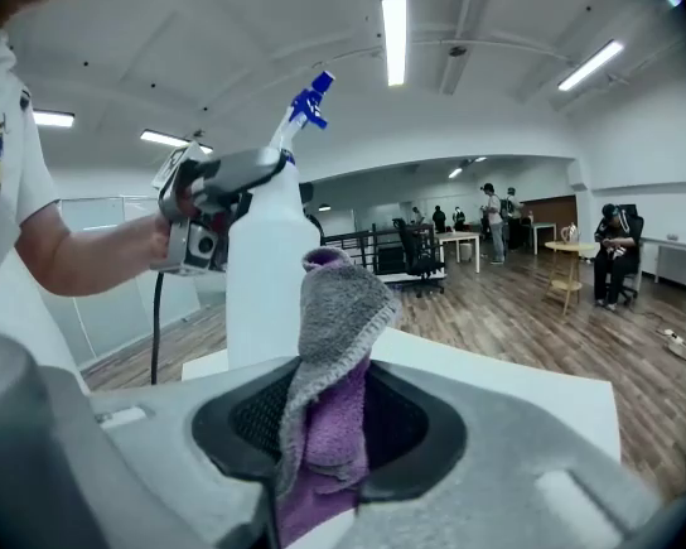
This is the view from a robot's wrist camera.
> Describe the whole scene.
A gripper holds a gray and purple cloth above a white tabletop, while a person at the left uses another gripping device next to a white spray bottle with a blue nozzle. Behind them is a large room with a wood-look floor, white walls and bright ceiling lights. Several people are standing in the background, and one person in dark clothes sits on a chair at the right.
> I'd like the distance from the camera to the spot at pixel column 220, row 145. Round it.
3.1 m
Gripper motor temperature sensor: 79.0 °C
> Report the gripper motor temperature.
79.0 °C
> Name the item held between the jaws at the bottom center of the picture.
A gray and purple cloth
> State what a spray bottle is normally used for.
It is used to spray liquids, such as water or cleaning solution, onto surfaces.
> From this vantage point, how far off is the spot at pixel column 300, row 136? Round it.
3.0 m
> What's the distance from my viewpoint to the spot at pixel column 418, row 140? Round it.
2.7 m
